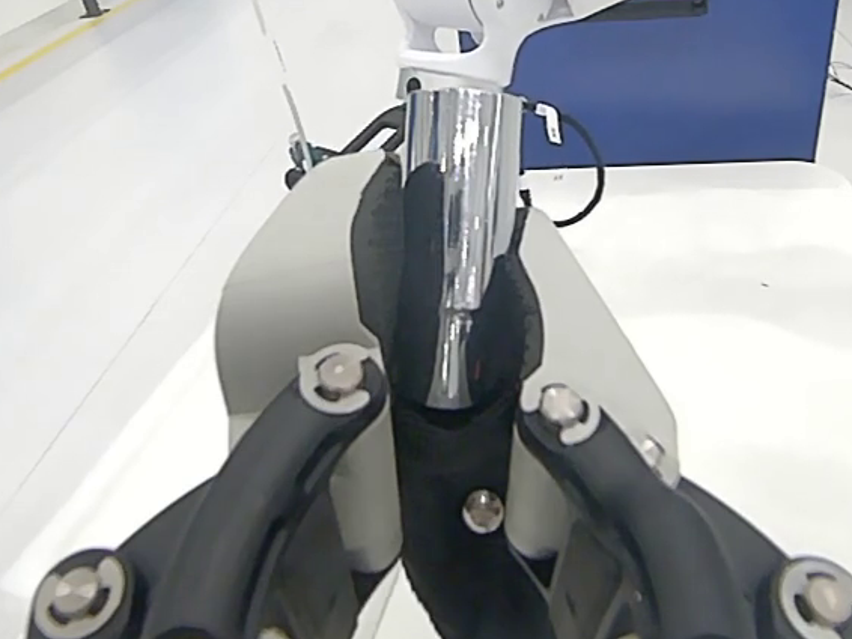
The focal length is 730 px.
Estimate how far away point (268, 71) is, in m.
3.062
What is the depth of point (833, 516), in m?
0.414
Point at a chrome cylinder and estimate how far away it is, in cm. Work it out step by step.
Pixel: (465, 131)
Opposite edges: (448, 408), (465, 87)
Size in the image = √((465 − 448)² + (408 − 87)²) = 321 px
Actual size ≈ 5.6 cm
Distance from the camera = focal length × actual size / size in the image = 730 × 5.6 / 321 = 12.7 cm
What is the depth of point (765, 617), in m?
0.072
